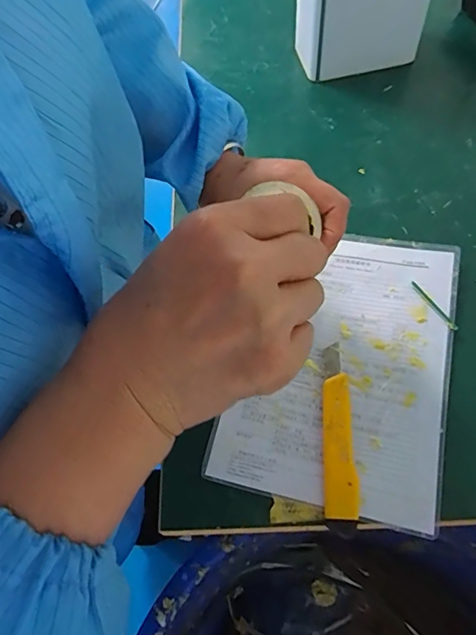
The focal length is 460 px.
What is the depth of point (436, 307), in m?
0.50
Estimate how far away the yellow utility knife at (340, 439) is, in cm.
44.9
